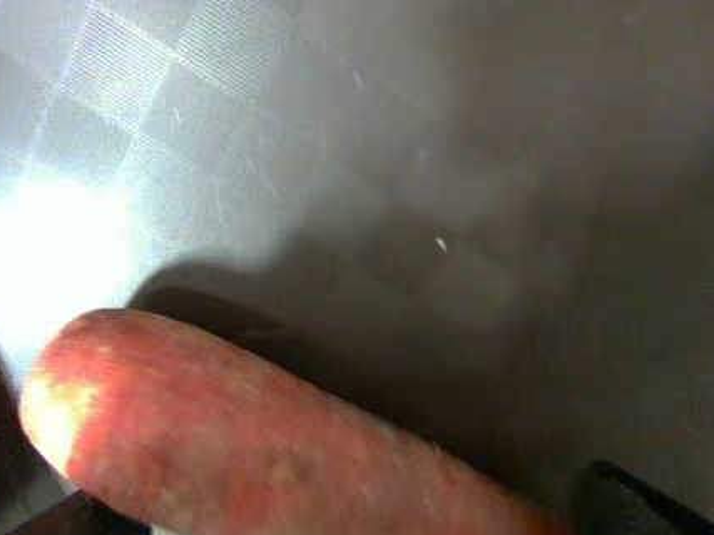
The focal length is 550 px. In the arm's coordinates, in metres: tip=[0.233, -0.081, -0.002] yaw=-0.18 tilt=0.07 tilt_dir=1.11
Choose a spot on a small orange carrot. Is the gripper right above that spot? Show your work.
Small orange carrot: at (270, 460)
Where the gripper would land: (351, 494)
Gap right in the picture ≈ -0.011 m
Gap up in the picture ≈ 0.019 m
Picture right, in the arm's axes = (cos(yaw), sin(yaw)) = (cos(-0.18), sin(-0.18)) = (0.984, -0.179)
Picture up, in the arm's axes = (-sin(yaw), cos(yaw)) = (0.179, 0.984)
Move = gap right × picture right + gap up × picture up = -0.011 × (0.984, -0.179) + 0.019 × (0.179, 0.984) = (-0.007, 0.021) m
Target = tip + move = (0.233, -0.081) + (-0.007, 0.021) = (0.226, -0.060) m
Length of the move = √((-0.007)² + 0.021²) = 0.022 m
Lined up (within 0.02 m)? 0.022 ≥ 0.02, so no
